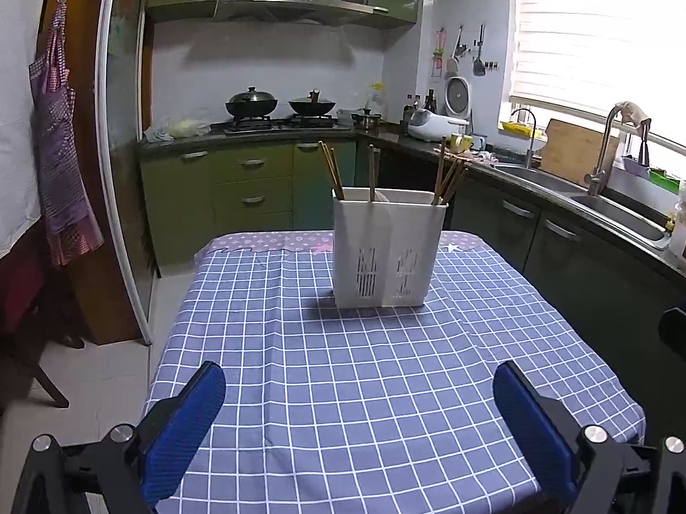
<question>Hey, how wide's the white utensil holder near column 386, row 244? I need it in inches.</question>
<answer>5 in</answer>
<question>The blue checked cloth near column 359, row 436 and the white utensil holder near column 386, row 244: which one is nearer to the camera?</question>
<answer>the blue checked cloth</answer>
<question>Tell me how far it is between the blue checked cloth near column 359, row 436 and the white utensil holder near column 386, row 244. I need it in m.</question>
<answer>0.24 m</answer>
